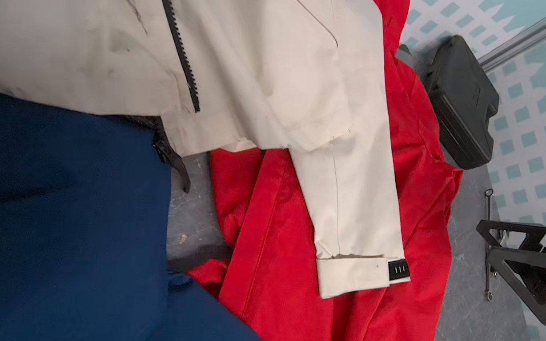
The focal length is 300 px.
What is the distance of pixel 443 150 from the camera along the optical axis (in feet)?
1.891

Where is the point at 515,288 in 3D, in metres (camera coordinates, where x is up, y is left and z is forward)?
(-0.115, -0.252, 0.264)

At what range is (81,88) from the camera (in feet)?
0.696

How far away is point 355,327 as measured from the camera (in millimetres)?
296

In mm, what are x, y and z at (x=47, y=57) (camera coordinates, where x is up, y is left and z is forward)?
(56, 121, 194)

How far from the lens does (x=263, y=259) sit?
0.283 metres

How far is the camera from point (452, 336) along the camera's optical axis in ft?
1.411

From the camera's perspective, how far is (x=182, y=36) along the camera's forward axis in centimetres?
26.4

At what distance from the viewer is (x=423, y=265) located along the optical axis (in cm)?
34.3

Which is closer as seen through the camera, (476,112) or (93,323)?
(93,323)

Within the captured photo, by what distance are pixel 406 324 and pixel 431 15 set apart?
1.835 ft

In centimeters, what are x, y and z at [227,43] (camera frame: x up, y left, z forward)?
(9.6, 3.4, 26.5)

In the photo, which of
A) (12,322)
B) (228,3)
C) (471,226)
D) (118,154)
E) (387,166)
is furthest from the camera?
(471,226)

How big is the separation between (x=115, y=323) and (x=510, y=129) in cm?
84.9

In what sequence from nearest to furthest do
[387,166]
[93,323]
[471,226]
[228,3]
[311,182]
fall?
[93,323] → [228,3] → [311,182] → [387,166] → [471,226]

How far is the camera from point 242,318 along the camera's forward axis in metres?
0.267

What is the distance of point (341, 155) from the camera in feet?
1.078

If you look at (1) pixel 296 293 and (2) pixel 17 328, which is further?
(1) pixel 296 293

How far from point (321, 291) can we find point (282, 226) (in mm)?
74

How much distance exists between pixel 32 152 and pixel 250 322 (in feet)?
0.624

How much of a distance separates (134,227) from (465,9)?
27.15 inches

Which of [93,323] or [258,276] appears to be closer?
[93,323]

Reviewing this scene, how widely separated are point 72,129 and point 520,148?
838mm
